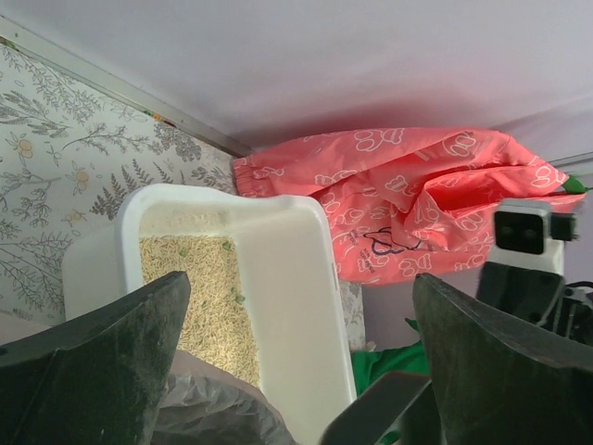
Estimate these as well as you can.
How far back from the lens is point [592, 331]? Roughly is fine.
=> Approx. 338 mm
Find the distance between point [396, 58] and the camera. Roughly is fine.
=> Approx. 483 mm
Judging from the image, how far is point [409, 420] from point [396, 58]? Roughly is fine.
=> Approx. 428 mm
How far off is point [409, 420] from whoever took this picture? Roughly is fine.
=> Approx. 176 mm
